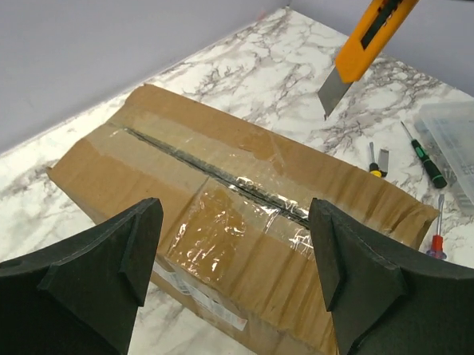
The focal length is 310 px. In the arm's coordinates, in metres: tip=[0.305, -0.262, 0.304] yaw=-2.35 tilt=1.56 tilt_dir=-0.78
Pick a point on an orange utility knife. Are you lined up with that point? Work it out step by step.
Orange utility knife: at (368, 40)
Where the gripper would land if it went straight down: (238, 270)
Error right in the image ~ 0.086 m
Error up in the image ~ 0.113 m
Image right, in the arm's axes = (cos(yaw), sin(yaw)) = (cos(-2.35), sin(-2.35)) = (-0.703, -0.711)
Image up, in the arm's axes = (-sin(yaw), cos(yaw)) = (0.711, -0.703)
Move = error right * image right + error up * image up = 0.086 * (-0.703, -0.711) + 0.113 * (0.711, -0.703) = (0.020, -0.141) m
New position = tip + move = (0.305, -0.262) + (0.020, -0.141) = (0.325, -0.403) m
Length of the move = sqrt(0.020**2 + (-0.141)**2) = 0.142 m
Lined up (within 0.02 m)? 0.142 >= 0.02, so no
